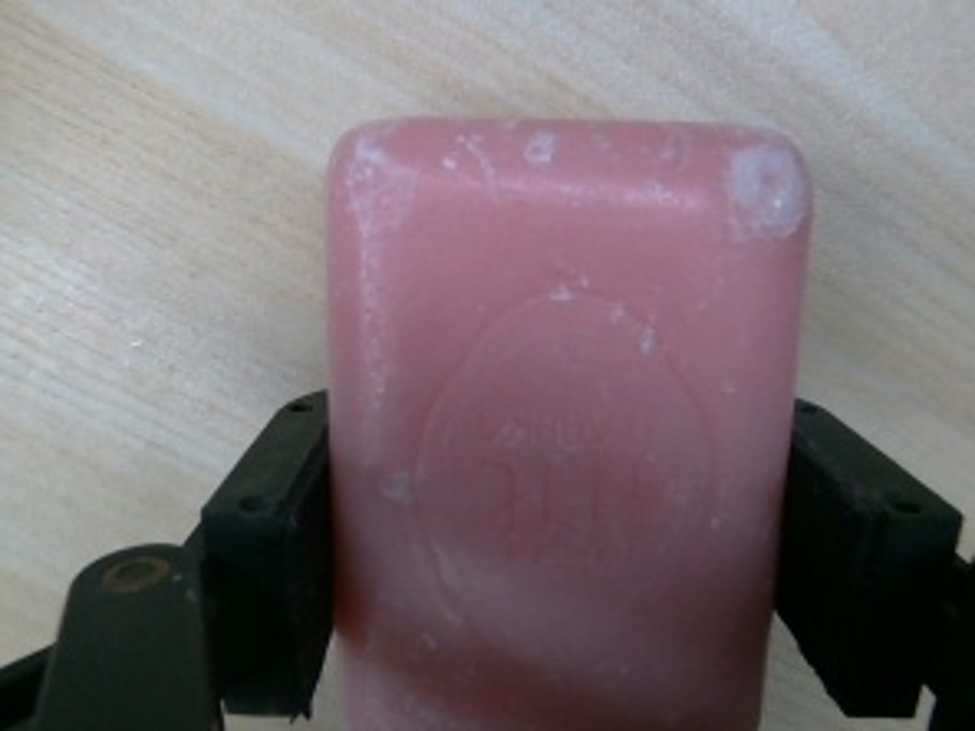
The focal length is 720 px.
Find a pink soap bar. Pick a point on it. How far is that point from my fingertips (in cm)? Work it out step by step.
Where the fingertips would meet: at (539, 436), depth ≈ 11.2 cm
Pink soap bar: at (568, 255), depth ≈ 6.8 cm
Forward = object depth − fingertip depth = 6.8 − 11.2 = -4.4 cm
Right of the fingertips ≈ -0.1 cm
Down from the fingertips ≈ -2.0 cm
Distance = √(forward² + right² + down²) = √((-4.4)² + (-0.1)² + (-2.0)²) = 4.8 cm
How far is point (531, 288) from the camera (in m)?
0.069
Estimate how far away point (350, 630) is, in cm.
7.9
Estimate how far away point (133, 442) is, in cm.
11.4
